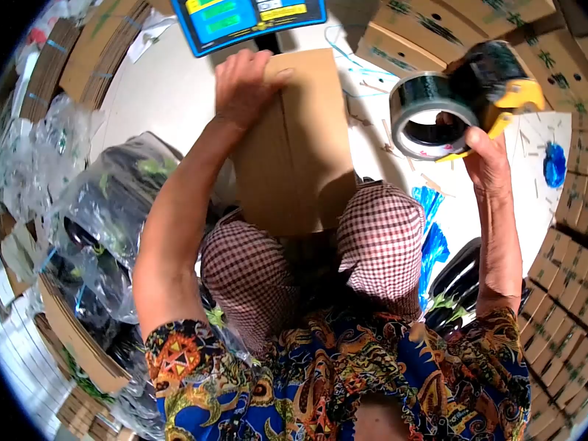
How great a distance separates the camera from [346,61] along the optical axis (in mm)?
537

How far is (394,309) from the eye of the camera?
297mm

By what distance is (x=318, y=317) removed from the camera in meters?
0.323

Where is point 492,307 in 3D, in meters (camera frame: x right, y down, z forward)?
(0.290, 0.131, 0.217)

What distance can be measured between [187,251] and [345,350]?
221mm

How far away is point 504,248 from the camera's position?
0.203m

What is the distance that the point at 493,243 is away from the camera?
21.9 cm

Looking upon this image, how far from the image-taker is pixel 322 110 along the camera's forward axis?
302 mm

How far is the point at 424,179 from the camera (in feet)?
1.981

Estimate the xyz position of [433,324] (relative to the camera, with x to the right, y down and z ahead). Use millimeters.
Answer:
(517, 394, 663)

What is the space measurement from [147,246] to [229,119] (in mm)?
189

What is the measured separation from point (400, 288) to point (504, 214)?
0.173m

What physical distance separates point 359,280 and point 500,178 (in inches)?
8.42

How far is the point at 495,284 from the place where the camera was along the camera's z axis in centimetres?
22.7

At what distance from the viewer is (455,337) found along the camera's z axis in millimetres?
220

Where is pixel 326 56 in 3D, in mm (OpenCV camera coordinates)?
(45, -255, 281)
